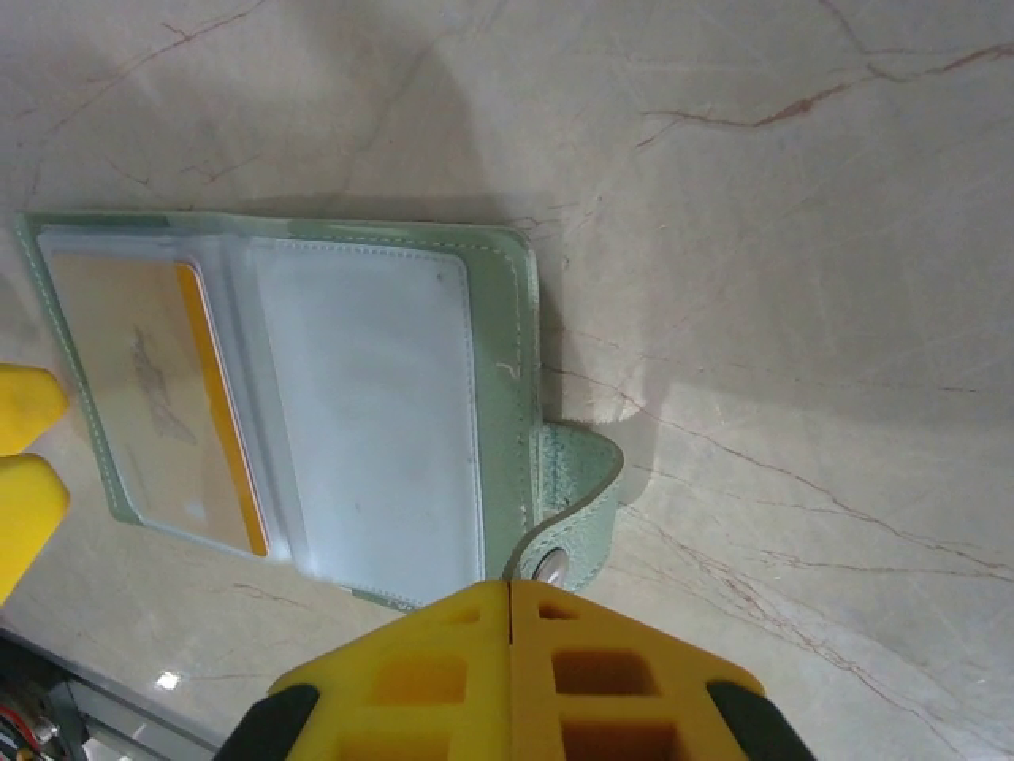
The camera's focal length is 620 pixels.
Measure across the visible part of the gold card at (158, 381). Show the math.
Physical span ≈ 8.6 cm
Edges: (119, 258), (209, 540)
Span in pixels = √((209 - 119)² + (540 - 258)²) = 296 px
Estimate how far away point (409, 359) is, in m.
0.133
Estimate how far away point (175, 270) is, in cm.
14.8
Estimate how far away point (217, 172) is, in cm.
14.6
